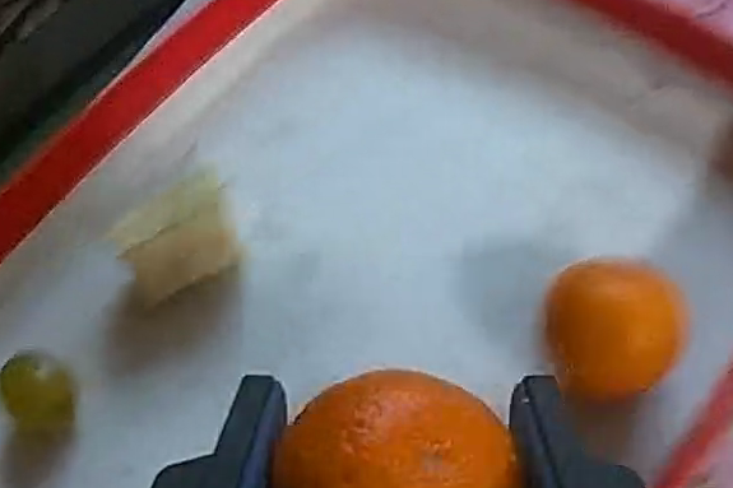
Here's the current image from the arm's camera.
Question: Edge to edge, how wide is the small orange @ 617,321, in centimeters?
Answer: 3.3

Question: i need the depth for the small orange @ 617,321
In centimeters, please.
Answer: 16.5

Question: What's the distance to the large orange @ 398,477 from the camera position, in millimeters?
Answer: 90

